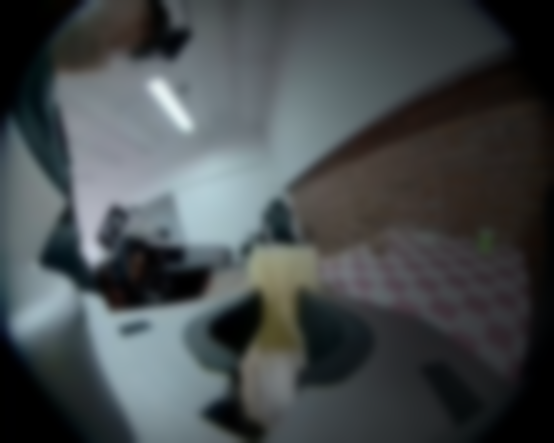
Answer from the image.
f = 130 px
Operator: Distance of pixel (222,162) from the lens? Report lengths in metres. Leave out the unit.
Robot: 2.86
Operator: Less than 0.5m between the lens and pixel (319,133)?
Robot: Nope.
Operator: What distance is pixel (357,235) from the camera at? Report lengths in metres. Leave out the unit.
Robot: 1.17
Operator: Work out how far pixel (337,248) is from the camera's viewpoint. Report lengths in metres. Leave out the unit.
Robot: 1.65
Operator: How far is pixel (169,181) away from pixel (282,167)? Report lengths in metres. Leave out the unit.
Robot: 2.83
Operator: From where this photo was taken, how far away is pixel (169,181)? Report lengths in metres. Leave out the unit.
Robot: 2.66
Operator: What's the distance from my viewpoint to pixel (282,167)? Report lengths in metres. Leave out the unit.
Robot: 2.42
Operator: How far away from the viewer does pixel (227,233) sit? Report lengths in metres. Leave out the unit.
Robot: 3.03
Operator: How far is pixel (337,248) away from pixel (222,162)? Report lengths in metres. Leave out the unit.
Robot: 3.04
